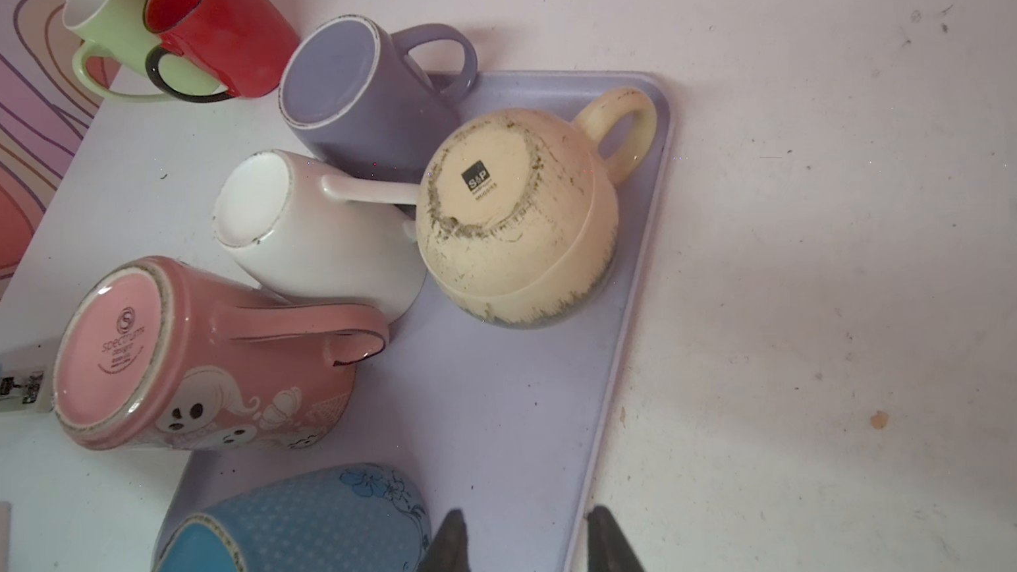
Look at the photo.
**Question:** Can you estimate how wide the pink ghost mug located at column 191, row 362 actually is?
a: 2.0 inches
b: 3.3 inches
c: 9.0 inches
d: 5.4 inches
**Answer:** b

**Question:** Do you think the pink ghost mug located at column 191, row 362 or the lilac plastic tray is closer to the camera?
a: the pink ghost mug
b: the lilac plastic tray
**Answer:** a

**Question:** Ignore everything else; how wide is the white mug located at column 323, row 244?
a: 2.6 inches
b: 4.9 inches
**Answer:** a

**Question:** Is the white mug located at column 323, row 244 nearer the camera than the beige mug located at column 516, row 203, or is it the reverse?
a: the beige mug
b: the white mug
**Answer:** a

